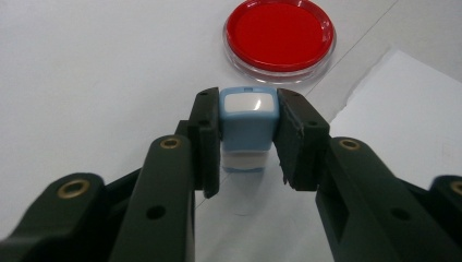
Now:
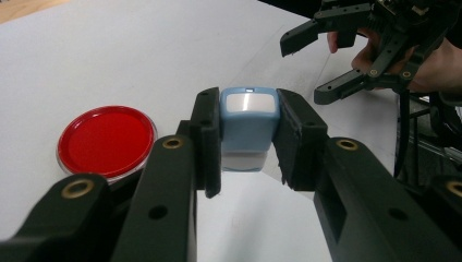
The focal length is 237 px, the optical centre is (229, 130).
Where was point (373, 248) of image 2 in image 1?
on the gripper
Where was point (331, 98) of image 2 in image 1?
moved
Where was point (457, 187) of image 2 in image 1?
on the gripper
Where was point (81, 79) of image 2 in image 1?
out of view
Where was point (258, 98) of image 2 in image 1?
moved
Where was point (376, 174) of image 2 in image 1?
on the gripper
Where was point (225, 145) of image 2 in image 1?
moved
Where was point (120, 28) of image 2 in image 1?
out of view
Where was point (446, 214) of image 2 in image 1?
on the gripper
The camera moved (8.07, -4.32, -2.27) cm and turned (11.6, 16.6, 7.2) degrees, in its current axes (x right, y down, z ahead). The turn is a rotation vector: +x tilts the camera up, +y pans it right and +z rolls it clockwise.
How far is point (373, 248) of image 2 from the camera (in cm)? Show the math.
Same point in image 1: it moves with the camera, so can't triangulate
Depth by eye ≈ 5.0 cm
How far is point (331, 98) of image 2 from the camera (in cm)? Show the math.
Same point in image 1: it moved, so can't triangulate
Depth by eye ≈ 19.9 cm
